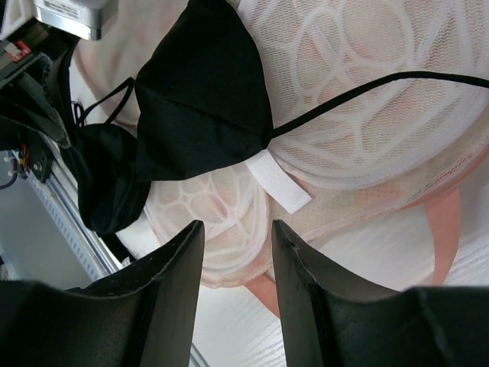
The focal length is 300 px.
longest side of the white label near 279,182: 1.9 inches
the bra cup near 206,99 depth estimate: 7.7 inches
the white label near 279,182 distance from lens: 8.1 inches
